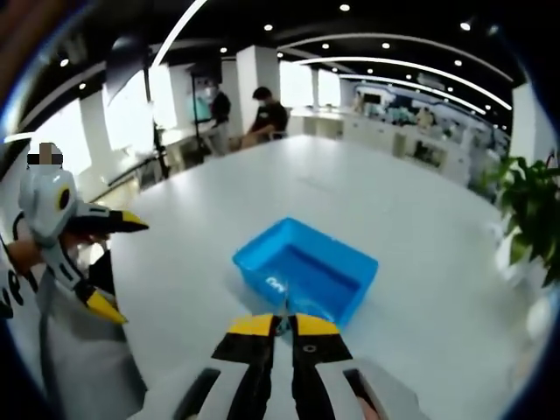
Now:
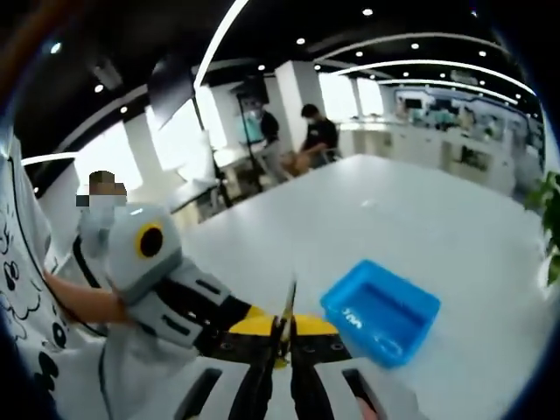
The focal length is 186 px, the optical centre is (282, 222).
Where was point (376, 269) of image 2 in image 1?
[301, 228]
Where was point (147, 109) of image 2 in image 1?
[103, 87]
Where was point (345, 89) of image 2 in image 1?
[304, 79]
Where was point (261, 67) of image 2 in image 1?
[223, 50]
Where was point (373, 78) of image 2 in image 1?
[335, 71]
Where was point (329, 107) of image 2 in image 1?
[284, 94]
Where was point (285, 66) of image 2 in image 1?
[247, 50]
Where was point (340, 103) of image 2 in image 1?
[297, 92]
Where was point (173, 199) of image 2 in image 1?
[114, 172]
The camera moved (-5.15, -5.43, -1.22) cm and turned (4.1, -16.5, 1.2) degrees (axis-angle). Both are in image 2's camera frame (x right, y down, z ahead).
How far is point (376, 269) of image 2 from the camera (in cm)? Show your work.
Match in image 1: (301, 228)
Lens distortion: too large to triangulate
Depth ≈ 29.2 cm
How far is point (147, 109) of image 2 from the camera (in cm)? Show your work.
Match in image 1: (103, 87)
Lens distortion: too large to triangulate
Depth ≈ 241.8 cm
